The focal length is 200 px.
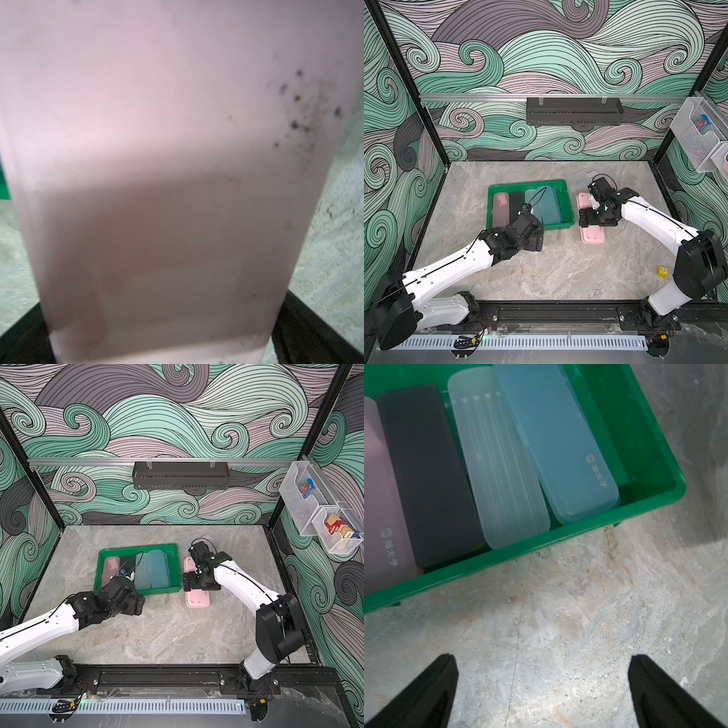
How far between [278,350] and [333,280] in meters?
0.153

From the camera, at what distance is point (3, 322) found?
0.227m

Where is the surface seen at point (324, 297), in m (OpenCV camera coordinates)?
(0.129, 0.099, 0.201)

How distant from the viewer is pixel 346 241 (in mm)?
190

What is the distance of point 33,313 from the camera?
0.071 meters

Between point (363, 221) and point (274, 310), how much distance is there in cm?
16.2

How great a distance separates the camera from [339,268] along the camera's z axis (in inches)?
7.70

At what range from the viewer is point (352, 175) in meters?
0.181

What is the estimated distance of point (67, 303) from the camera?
0.062 meters

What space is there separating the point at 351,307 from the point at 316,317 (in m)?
0.172

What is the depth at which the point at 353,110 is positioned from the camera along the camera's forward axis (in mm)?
171

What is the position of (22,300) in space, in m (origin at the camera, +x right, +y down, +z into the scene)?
(-0.186, 0.129, 0.221)

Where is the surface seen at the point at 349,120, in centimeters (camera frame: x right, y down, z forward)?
(13.0, -4.5, 17.3)

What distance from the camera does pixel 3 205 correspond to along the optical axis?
19.7cm

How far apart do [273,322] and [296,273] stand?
0.462 feet

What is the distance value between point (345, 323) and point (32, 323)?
258 millimetres

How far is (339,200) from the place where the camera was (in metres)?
0.184

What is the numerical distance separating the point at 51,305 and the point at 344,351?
91mm
